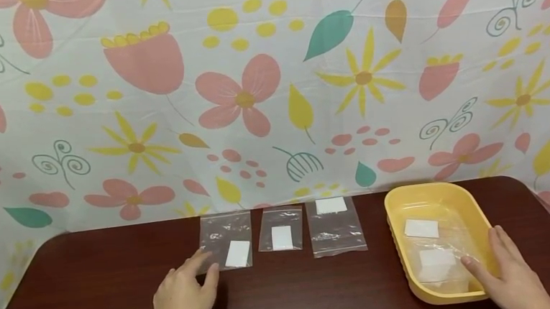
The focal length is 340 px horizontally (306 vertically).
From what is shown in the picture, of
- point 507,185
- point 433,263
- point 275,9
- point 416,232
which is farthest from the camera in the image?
point 507,185

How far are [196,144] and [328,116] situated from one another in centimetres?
21.8

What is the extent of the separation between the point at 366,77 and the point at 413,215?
0.33 m

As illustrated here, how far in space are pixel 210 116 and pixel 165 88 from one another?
0.257 ft

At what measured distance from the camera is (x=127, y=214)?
2.361 feet

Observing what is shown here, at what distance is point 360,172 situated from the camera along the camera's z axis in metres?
0.65

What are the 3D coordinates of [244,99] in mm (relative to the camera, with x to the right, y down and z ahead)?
(-43, -88, 521)

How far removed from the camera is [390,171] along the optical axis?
645mm

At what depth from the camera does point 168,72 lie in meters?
0.47

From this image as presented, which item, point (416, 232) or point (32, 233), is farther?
point (32, 233)

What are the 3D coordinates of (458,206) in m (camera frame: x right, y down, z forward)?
(0.350, 0.109, 0.607)

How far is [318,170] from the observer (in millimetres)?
650

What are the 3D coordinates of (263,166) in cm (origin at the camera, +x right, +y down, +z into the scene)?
(-2.1, 2.6, 63.2)

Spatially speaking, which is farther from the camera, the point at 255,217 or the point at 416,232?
the point at 255,217

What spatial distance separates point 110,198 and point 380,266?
510 mm

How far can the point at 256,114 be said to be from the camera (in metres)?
0.54

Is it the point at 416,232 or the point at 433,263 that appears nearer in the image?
the point at 433,263

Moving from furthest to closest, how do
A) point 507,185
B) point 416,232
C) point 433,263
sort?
point 507,185 → point 416,232 → point 433,263

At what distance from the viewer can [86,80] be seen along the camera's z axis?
0.48 m

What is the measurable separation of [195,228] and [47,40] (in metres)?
0.41

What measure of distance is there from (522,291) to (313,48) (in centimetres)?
45.2

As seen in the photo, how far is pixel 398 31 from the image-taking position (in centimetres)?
42.4

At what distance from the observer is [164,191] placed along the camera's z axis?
66.5 cm
